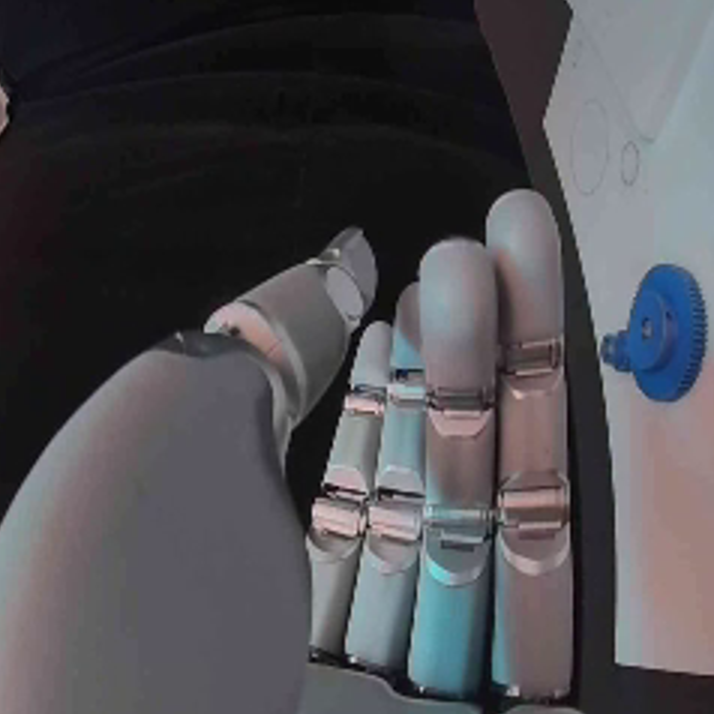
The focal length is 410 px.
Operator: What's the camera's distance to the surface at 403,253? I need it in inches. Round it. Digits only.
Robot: 28
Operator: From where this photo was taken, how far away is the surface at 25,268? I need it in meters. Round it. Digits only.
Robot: 0.77
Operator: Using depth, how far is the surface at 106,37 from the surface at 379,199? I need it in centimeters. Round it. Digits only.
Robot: 110
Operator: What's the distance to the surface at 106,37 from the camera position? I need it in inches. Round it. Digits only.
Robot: 42
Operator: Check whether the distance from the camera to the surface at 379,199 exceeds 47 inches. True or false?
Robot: False
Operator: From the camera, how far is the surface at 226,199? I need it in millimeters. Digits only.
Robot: 787
